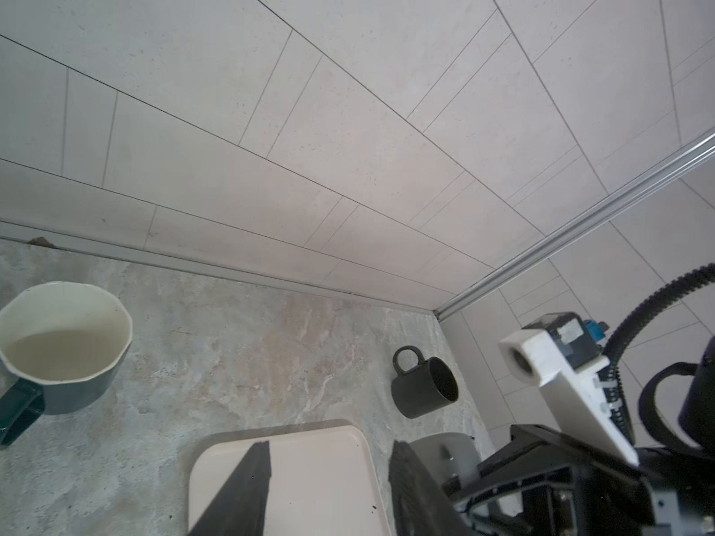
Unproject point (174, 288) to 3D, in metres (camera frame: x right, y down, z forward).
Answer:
(-0.266, 0.029, 0.407)

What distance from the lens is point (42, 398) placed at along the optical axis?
0.20 m

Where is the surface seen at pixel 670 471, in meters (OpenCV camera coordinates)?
(0.194, 0.118, 0.199)

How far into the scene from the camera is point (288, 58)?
31.5 centimetres

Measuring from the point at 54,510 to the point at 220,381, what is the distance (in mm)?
181

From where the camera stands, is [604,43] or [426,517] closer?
[426,517]

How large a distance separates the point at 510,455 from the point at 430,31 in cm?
38.1

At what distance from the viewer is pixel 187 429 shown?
32.3cm

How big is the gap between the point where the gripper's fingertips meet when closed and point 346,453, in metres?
0.41

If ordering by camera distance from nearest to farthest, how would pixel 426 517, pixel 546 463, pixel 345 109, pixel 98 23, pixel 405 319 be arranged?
pixel 426 517 < pixel 546 463 < pixel 98 23 < pixel 345 109 < pixel 405 319

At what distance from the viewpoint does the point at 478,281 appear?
883 mm

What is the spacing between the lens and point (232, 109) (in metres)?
0.33

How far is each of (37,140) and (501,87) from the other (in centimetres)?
54.1

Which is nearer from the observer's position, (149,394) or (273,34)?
(273,34)

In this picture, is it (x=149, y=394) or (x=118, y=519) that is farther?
(x=149, y=394)

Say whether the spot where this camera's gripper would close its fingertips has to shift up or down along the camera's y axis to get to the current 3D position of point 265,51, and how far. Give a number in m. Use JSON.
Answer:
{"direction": "up", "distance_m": 0.258}

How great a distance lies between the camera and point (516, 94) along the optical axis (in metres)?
0.44

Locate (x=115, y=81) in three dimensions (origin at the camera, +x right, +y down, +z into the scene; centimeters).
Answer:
(-23.3, -16.8, 27.6)

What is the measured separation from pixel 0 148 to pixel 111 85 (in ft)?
0.44

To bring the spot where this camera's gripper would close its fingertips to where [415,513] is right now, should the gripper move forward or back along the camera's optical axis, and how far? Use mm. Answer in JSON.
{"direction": "back", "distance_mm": 21}

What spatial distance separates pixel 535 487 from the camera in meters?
0.20

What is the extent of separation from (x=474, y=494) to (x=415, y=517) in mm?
156

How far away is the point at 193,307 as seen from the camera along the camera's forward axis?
41.0 cm

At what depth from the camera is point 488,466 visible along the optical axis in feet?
0.68

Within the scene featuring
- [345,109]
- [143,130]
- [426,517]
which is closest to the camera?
[426,517]

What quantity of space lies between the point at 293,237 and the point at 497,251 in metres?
0.53

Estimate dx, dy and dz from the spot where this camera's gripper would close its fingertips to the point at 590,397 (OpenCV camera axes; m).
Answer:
(0.155, 0.020, 0.108)
